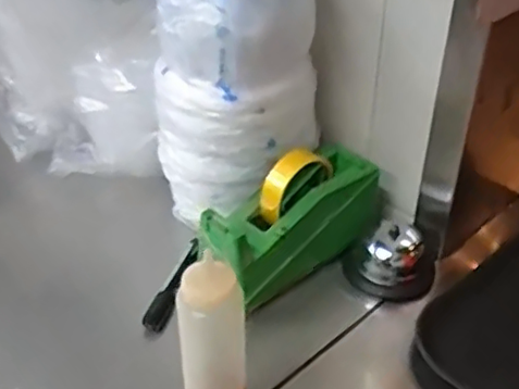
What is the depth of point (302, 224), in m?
0.66
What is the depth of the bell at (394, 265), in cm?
72.3
